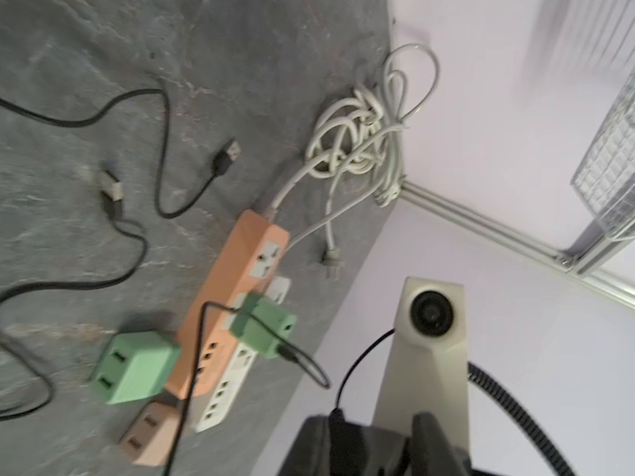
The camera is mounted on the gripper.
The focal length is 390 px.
- By how much, and which way, is the strip near (234, 281) off to the side of the gripper?
A. right 111 mm
B. left 111 mm
- B
- How much does the wrist need to advance for the fingertips to be even with the strip near (234, 281)?
A. 746 mm
B. 403 mm
C. 218 mm
- C
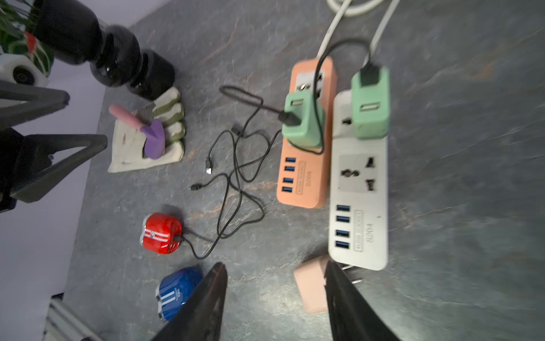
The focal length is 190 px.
- By how much, and which way, is the red rounded shaver near (160, 233) off to the side of the gripper?
A. right 180 mm
B. left 180 mm
- B
- How much does the wrist need to advance for the fingertips to be even with the salmon-orange plastic power strip near (307, 180)?
A. 178 mm
B. 48 mm
C. 115 mm
D. 74 mm
- C
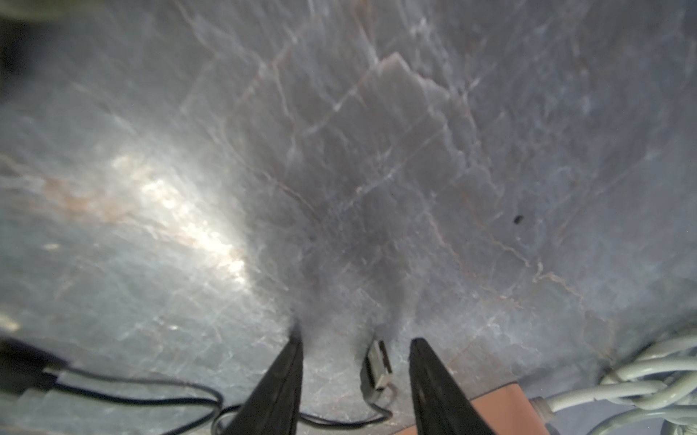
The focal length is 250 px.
- By how much, and which way, is the USB plug near (376, 363) off to the side of the gripper?
- right 10 mm
